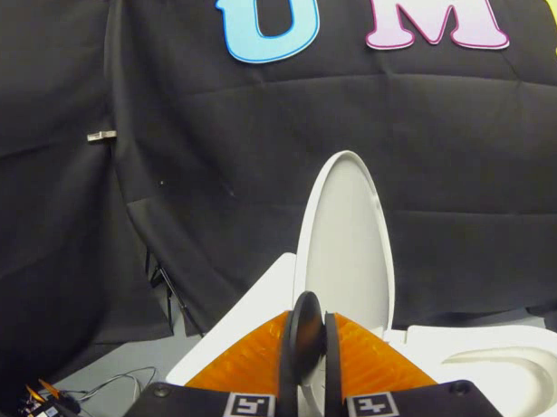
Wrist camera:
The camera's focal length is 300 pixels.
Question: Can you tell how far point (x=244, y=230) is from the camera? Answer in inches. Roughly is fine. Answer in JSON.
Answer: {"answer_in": 38}

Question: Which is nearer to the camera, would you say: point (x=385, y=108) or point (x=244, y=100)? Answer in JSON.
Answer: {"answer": "point (x=385, y=108)"}

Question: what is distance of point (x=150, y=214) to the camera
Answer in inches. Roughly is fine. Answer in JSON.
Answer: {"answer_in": 42}

